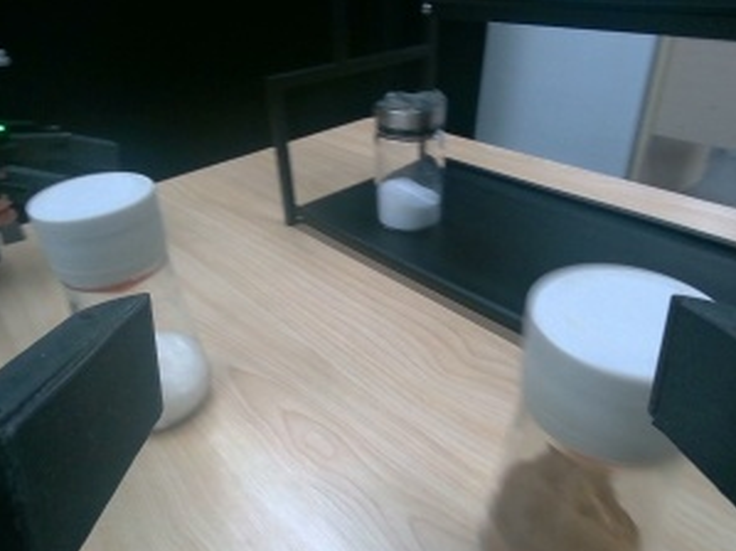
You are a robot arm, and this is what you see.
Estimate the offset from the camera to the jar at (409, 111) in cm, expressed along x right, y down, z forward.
(4.6, -14.3, 46.1)

